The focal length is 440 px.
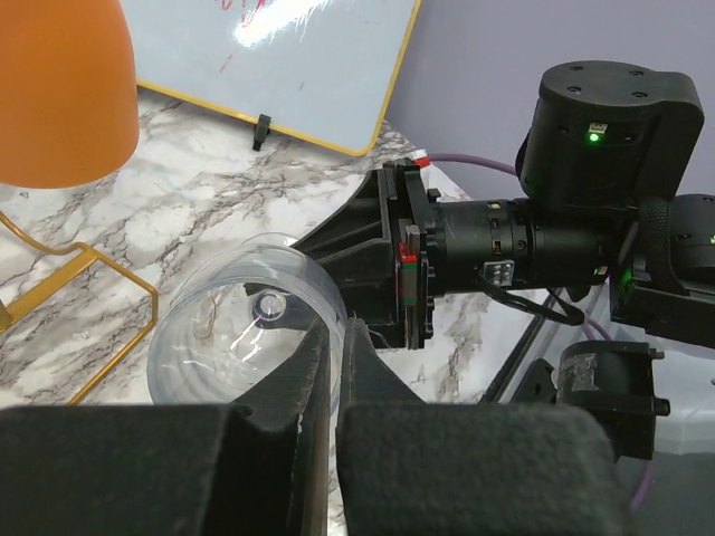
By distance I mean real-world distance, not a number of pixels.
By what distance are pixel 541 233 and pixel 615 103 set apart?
7.3 centimetres

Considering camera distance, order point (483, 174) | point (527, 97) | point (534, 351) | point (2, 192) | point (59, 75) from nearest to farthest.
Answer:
point (59, 75) → point (2, 192) → point (534, 351) → point (527, 97) → point (483, 174)

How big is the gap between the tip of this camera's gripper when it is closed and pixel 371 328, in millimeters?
93

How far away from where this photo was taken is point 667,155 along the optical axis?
19.4cm

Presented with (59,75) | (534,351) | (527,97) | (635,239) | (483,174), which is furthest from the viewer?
(483,174)

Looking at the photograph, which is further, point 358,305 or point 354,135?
point 354,135

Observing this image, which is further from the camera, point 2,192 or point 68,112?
point 2,192

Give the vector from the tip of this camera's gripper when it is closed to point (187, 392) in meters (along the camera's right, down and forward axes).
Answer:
(-0.062, 0.028, 0.022)

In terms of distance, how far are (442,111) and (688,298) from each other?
499 mm

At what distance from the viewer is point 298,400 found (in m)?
0.081

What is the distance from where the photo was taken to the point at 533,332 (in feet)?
1.735

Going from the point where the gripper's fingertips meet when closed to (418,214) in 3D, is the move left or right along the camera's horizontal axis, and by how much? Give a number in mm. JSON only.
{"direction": "right", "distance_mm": 37}

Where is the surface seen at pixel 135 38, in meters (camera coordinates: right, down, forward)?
(-0.238, -0.248, 0.457)

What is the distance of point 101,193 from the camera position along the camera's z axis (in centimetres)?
40.5

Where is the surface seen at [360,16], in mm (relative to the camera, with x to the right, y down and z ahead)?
(-1, -292, 493)

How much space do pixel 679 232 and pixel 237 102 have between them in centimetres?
44.5

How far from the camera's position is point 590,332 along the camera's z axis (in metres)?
0.552

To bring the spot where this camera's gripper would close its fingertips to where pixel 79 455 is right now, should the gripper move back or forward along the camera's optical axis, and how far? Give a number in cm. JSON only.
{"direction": "back", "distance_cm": 11.7}

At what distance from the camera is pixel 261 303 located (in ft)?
0.636

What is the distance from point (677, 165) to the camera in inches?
7.69

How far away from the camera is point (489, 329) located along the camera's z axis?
502 mm

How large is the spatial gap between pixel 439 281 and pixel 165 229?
28.4 centimetres

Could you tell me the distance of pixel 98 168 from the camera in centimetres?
20.5

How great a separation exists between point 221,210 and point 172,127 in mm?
124

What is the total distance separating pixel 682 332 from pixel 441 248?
13.0 centimetres

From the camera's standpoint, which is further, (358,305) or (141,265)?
(141,265)

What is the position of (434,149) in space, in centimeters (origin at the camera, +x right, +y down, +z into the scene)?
(11.3, -19.3, 67.7)
